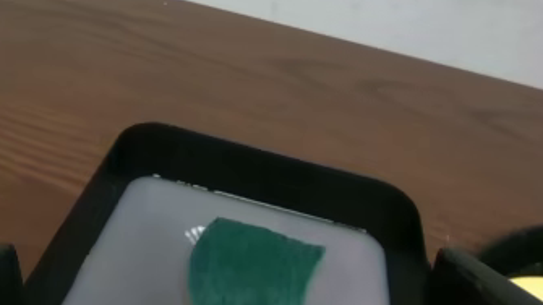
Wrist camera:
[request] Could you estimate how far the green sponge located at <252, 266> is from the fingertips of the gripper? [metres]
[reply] around 0.184 m
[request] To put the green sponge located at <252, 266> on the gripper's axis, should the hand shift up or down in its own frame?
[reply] down
